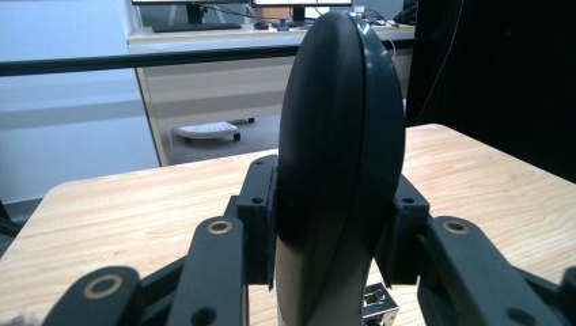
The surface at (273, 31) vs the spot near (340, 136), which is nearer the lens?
the spot near (340, 136)

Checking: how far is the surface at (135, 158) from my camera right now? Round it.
1.4 m

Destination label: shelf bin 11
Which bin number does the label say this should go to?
Bin 11

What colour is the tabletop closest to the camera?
Light wood brown

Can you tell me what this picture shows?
A dark gripper holds a smooth, rounded dark object upright over a light wooden table, with a desk and monitors in the background.

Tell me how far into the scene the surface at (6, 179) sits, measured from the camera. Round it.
1.3 m

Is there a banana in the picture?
No, there is no banana in view.

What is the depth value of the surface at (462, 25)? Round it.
1.2 m

